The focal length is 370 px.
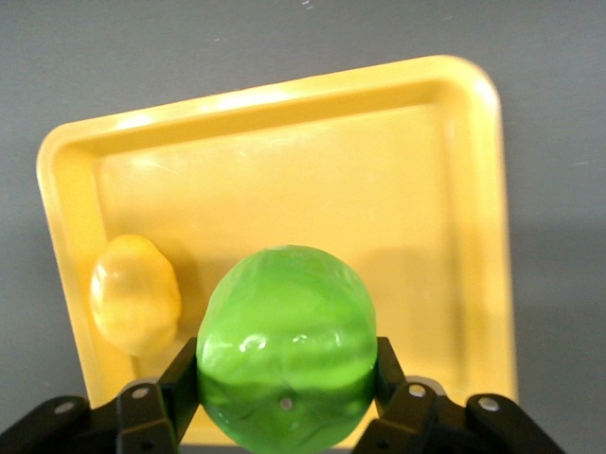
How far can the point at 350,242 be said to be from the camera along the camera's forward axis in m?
0.273

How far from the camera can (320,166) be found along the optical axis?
26.8cm

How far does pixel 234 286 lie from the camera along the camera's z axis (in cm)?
13.9

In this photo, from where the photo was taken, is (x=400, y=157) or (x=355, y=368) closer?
(x=355, y=368)

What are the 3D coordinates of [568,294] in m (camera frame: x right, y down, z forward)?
(0.185, 0.047, 0.256)

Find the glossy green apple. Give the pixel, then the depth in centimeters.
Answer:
[286,340], 12.2 centimeters

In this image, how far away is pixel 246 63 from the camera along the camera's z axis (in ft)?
0.872

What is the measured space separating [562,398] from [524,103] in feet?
0.708

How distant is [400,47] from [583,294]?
0.702 ft

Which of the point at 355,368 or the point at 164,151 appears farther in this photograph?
the point at 164,151

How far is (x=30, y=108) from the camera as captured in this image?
301mm

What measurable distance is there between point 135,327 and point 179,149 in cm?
13.5

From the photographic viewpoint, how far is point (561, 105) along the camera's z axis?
0.237 m

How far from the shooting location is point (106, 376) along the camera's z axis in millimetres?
297

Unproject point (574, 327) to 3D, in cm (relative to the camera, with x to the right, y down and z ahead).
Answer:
(19.2, 7.1, 25.9)

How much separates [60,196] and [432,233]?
0.916 ft

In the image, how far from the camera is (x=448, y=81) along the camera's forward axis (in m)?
0.224

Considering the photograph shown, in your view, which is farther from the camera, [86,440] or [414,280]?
[414,280]
